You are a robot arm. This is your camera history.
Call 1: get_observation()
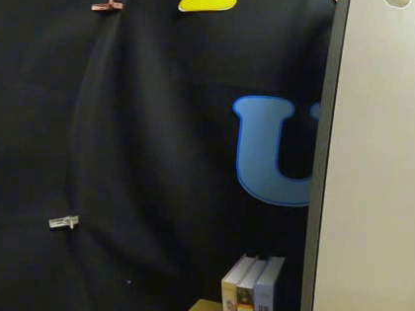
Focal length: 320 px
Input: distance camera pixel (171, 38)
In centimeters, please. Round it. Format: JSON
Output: {"value_cm": 90}
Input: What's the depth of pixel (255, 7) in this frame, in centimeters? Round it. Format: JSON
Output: {"value_cm": 83}
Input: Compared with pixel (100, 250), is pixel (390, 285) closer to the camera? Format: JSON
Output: {"value": true}
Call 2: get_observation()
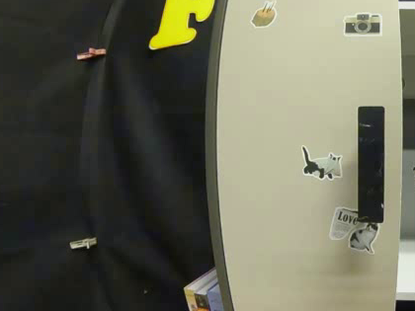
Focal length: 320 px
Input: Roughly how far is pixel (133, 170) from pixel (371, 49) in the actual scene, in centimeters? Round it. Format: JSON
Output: {"value_cm": 88}
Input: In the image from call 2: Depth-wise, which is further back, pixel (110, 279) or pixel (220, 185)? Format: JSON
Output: {"value": "pixel (110, 279)"}
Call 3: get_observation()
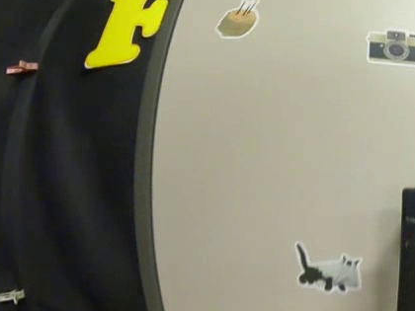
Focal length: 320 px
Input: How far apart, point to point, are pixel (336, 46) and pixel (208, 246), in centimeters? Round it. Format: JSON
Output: {"value_cm": 21}
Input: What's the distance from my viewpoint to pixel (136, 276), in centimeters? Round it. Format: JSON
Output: {"value_cm": 75}
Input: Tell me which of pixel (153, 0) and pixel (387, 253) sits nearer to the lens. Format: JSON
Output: {"value": "pixel (387, 253)"}
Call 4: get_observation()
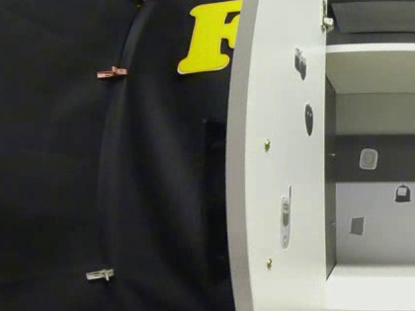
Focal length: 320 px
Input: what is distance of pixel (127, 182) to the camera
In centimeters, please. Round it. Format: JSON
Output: {"value_cm": 92}
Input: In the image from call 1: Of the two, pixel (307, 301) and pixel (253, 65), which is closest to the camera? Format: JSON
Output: {"value": "pixel (307, 301)"}
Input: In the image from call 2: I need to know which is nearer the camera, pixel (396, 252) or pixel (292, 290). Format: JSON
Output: {"value": "pixel (396, 252)"}
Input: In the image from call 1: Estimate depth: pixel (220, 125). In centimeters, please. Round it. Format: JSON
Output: {"value_cm": 86}
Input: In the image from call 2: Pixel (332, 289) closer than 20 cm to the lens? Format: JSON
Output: {"value": false}
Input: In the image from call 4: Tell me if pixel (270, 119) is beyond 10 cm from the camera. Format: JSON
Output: {"value": true}
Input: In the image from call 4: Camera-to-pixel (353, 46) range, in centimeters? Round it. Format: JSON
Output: {"value_cm": 43}
